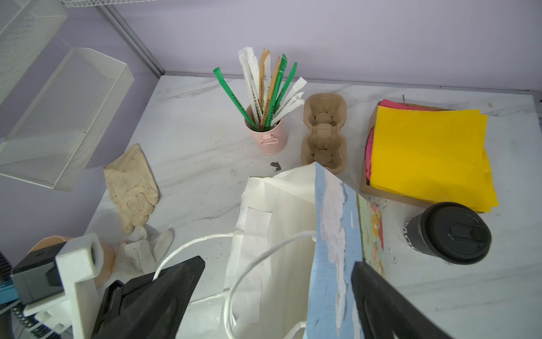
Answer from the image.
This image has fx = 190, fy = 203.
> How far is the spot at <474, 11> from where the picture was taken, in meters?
0.371 m
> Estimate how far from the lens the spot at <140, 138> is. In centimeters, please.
64.7 cm
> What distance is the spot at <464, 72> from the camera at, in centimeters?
48.2 cm
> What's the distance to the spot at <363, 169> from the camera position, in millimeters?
466 mm
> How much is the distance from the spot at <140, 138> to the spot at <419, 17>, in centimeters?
82.2 cm
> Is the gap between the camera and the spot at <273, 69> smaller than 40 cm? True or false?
false
